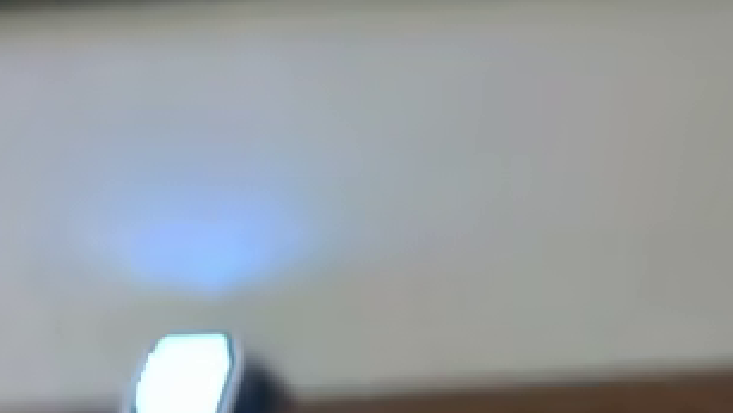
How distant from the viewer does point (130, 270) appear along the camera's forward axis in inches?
29.12

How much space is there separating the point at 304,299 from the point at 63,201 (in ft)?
0.727

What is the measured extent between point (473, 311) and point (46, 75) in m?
0.413

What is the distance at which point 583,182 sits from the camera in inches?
25.92

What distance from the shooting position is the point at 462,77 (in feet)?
2.103

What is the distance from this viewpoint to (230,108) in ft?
2.215

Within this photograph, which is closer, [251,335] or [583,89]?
[583,89]

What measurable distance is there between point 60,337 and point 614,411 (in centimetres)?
51.2

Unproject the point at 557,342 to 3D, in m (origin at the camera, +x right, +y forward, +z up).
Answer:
(0.181, 0.717, -0.129)

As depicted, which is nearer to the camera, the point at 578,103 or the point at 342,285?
the point at 578,103

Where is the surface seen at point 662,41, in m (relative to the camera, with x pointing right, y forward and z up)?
(0.244, 0.608, 0.137)

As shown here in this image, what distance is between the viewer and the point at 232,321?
0.748m

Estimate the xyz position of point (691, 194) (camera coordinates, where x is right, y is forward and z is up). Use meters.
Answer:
(0.287, 0.651, 0.010)

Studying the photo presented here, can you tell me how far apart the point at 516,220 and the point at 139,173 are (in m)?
0.327

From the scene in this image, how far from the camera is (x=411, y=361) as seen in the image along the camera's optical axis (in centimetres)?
74.2

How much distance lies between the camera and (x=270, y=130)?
678mm

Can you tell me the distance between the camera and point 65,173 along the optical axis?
71.4 cm

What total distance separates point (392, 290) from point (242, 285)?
0.135 metres

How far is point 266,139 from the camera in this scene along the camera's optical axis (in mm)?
682

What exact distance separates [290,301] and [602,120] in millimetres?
326

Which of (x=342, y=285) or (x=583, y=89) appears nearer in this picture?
(x=583, y=89)
